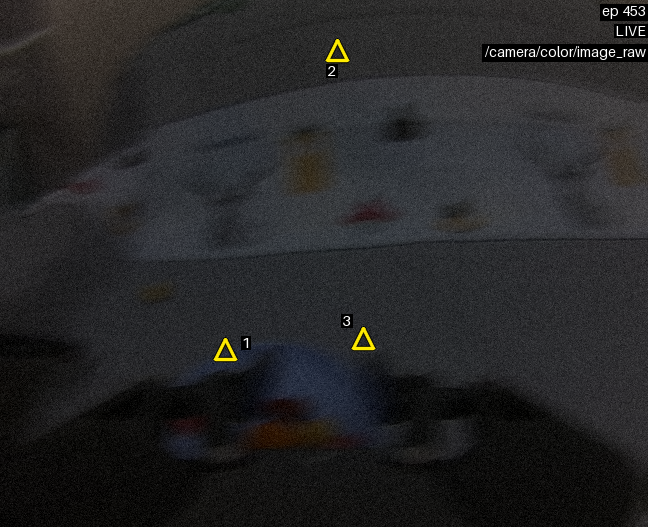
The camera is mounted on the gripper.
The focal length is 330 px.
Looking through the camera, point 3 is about 328mm away.
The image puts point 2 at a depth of 495mm.
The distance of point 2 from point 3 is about 483mm.
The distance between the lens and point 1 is 345mm.
